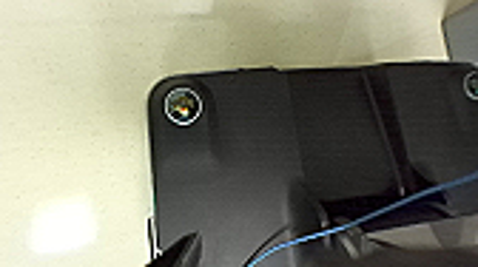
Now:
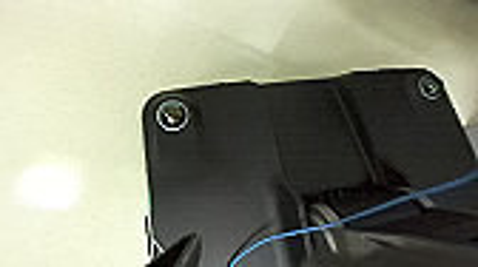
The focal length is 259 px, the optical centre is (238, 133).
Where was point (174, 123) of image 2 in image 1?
[185, 116]
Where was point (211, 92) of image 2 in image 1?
[228, 79]
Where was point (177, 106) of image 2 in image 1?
[189, 96]
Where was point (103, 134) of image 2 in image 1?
[106, 112]
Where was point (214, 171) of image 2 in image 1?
[228, 171]
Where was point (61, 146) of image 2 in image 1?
[60, 122]
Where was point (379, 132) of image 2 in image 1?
[414, 134]
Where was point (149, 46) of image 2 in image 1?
[157, 15]
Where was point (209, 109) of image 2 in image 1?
[225, 99]
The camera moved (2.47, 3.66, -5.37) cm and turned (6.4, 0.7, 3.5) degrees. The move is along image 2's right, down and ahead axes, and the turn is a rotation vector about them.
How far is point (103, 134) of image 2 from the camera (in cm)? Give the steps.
Match in image 1: (106, 112)
Lens distortion: small
Without the rotation = (106, 112) rotated by (-6.4, -0.7, -3.5) degrees = (102, 149)
Shift in y = 149 - 134 = 15 px
Pixels from centre = 149 - 133 = 16 px
Depth = (focal length * move down - pixels from centre * move ahead) / shift = (259 * 3.66 - 16 * (-5.37)) / 15 = (947.94 - (-85.92)) / 15 = 1033.86 / 15 = 68.9 cm
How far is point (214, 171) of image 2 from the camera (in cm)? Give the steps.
Match in image 1: (228, 171)
Lens distortion: small
Without the rotation = (228, 171) rotated by (-6.4, -0.7, -3.5) degrees = (228, 202)
Shift in y = 202 - 171 = 31 px
Pixels from centre = 202 - 133 = 69 px
Depth = (focal length * move down - pixels from centre * move ahead) / shift = (259 * 3.66 - 69 * (-5.37)) / 31 = (947.94 - (-370.53)) / 31 = 1318.47 / 31 = 42.5 cm
